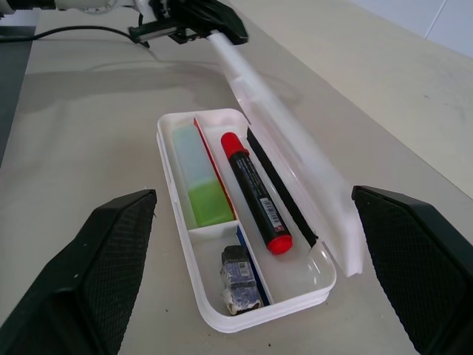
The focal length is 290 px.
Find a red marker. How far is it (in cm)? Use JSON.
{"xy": [273, 229], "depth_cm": 20.0}
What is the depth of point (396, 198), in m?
0.080
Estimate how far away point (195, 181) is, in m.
0.230
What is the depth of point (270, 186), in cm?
25.0
